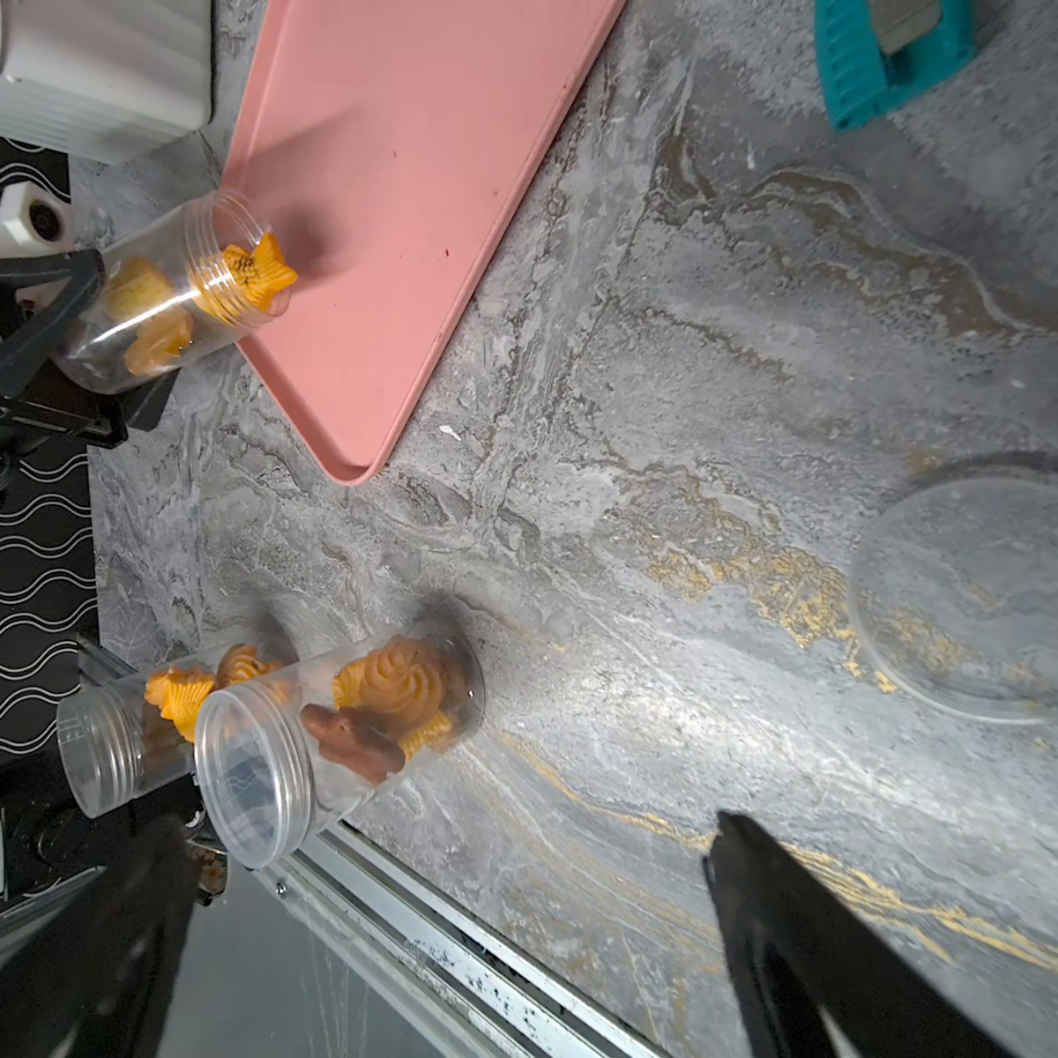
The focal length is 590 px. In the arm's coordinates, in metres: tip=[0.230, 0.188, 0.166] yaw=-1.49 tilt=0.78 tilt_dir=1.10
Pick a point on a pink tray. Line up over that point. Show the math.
Pink tray: pixel (408, 100)
Spot straight below the gripper: (738, 639)
Offset right in the picture: about -0.158 m
Offset up in the picture: about 0.225 m
Picture right, in the arm's axes = (cos(yaw), sin(yaw)) = (cos(-1.49), sin(-1.49)) = (0.081, -0.997)
Picture up, in the arm's axes = (-sin(yaw), cos(yaw)) = (0.997, 0.081)
Move = offset right * picture right + offset up * picture up = -0.158 * (0.081, -0.997) + 0.225 * (0.997, 0.081) = (0.212, 0.176) m
New position = tip + move = (0.230, 0.188) + (0.212, 0.176) = (0.442, 0.364) m
Distance to move = sqrt(0.212^2 + 0.176^2) = 0.276 m
Lined up already (within 0.02 m)? 0.276 >= 0.02, so no
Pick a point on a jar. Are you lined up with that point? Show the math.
Jar: pixel (315, 736)
Spot straight below the gripper: (738, 639)
Offset right in the picture: about -0.129 m
Offset up in the picture: about -0.040 m
Picture right, in the arm's axes = (cos(yaw), sin(yaw)) = (cos(-1.49), sin(-1.49)) = (0.081, -0.997)
Picture up, in the arm's axes = (-sin(yaw), cos(yaw)) = (0.997, 0.081)
Move = offset right * picture right + offset up * picture up = -0.129 * (0.081, -0.997) + (-0.040) * (0.997, 0.081) = (-0.050, 0.125) m
New position = tip + move = (0.230, 0.188) + (-0.050, 0.125) = (0.180, 0.313) m
Distance to move = sqrt((-0.050)^2 + 0.125^2) = 0.135 m
Lined up (within 0.02 m)? 0.135 >= 0.02, so no
